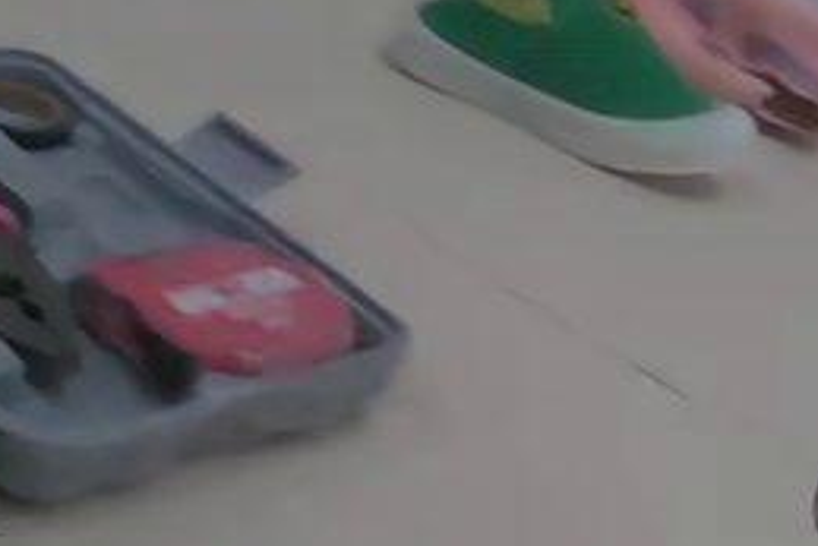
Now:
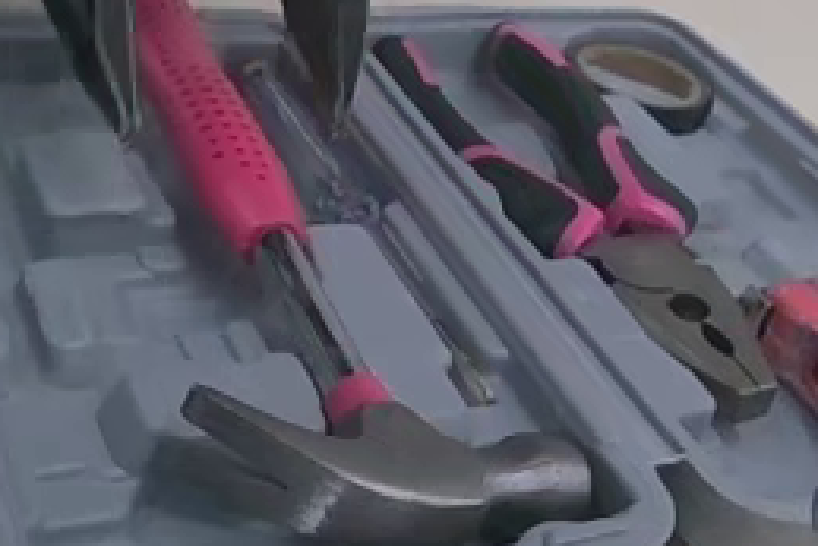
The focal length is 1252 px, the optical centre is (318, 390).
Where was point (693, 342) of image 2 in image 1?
[8, 316]
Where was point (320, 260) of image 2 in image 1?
out of view
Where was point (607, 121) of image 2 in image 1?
out of view
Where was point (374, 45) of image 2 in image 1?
out of view
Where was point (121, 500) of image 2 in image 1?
out of view
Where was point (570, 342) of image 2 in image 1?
out of view
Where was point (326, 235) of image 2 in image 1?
out of view
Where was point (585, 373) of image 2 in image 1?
out of view
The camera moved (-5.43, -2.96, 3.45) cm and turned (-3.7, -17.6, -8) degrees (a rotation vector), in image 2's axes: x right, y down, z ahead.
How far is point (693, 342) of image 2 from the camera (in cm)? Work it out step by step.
Match in image 1: (8, 316)
Lens distortion: small
Corrected for the turn = (8, 316) rotated by (3.7, 17.6, 8) degrees = (416, 222)
Shift in x = 416 - 693 = -277 px
Pixels from centre = 416 - 318 = 98 px
Depth = (focal length * move right - pixels from centre * move ahead) / shift = (1252 * (-5.43) - 98 * 3.45) / (-277) = (-6798.36 - 338.1) / (-277) = -7136.46 / (-277) = 25.8 cm
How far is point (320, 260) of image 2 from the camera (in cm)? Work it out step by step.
Match in image 1: out of view, so can't triangulate
Estimated depth ~ 25.9 cm
